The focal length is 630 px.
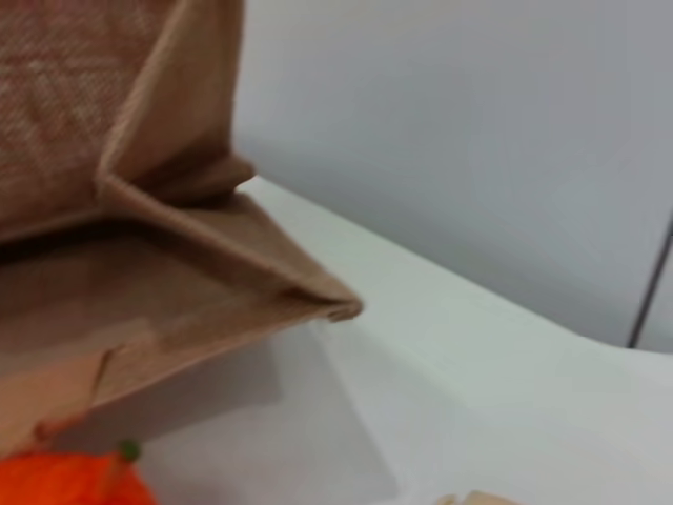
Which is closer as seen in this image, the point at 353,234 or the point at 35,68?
the point at 35,68

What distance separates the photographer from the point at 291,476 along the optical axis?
0.717ft

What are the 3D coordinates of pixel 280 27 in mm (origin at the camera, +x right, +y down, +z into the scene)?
(-43, -153, 433)

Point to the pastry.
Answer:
(474, 497)

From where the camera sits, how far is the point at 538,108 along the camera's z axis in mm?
314

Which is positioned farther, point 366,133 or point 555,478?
point 366,133

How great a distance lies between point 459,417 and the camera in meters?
0.245

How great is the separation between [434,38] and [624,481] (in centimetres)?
23.6

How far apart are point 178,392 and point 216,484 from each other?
4.8cm

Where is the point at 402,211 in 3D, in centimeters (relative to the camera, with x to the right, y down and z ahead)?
(3.7, -2.7, 40.5)

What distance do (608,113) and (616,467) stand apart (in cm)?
15.4

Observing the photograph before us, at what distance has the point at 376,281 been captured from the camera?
0.325m

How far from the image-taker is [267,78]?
1.497ft

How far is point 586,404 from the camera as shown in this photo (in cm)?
25.3

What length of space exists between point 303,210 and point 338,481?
0.662 ft

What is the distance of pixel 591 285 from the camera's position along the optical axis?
1.070ft

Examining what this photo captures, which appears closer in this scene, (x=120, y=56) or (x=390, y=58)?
(x=120, y=56)

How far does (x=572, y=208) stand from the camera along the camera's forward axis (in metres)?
0.317
